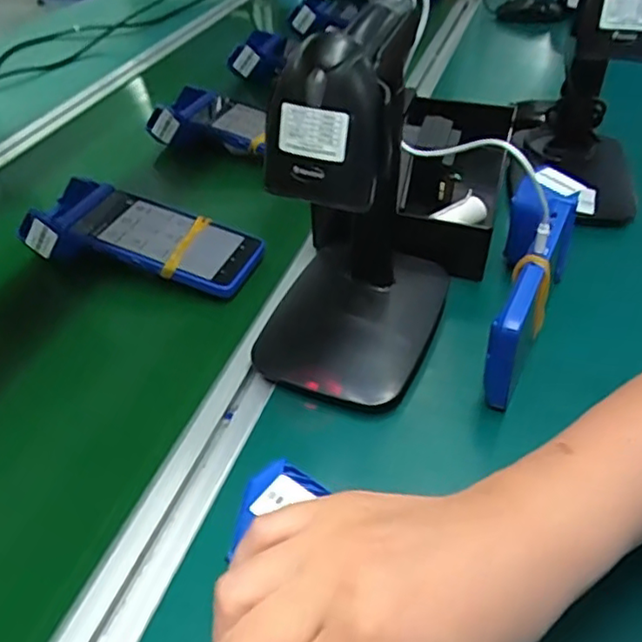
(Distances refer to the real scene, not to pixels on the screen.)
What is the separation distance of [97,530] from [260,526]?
733 mm

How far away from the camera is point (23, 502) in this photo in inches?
33.15

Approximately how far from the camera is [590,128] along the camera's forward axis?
0.723 meters

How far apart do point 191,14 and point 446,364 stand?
33.39 inches

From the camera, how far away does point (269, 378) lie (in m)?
0.471

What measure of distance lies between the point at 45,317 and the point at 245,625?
667 millimetres

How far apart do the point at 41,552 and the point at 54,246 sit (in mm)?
478

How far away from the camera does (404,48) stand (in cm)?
38.6

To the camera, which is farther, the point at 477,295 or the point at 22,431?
the point at 22,431

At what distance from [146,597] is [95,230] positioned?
0.335m

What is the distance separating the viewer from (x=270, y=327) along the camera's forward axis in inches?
19.38

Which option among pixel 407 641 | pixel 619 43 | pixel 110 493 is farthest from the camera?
pixel 110 493

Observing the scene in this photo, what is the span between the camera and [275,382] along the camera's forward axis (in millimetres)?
467

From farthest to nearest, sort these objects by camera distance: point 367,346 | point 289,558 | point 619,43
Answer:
point 619,43, point 367,346, point 289,558

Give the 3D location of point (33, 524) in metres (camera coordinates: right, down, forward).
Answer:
(-0.379, 0.269, 0.849)

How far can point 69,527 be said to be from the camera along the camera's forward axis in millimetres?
867

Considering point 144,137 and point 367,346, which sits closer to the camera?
point 367,346

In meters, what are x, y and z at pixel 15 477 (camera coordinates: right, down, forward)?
(-0.404, 0.206, 0.849)

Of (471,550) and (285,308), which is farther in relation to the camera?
(285,308)

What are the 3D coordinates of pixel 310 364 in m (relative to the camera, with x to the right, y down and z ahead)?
(-0.008, 0.032, 0.477)

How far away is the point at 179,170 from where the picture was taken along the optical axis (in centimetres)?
78.4

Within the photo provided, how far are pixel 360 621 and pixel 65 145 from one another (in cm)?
78.2

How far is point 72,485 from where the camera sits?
34.31 inches
